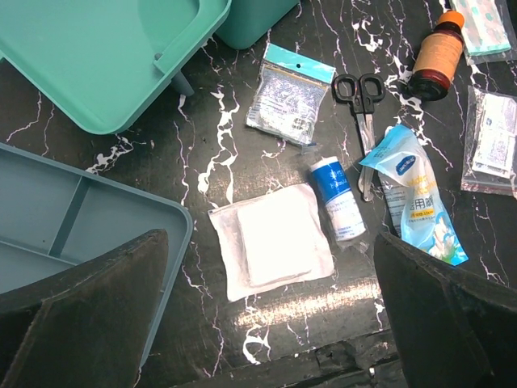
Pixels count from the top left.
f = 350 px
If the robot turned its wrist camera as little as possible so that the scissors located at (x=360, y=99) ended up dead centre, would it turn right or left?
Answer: right
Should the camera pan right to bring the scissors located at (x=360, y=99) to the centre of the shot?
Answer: yes
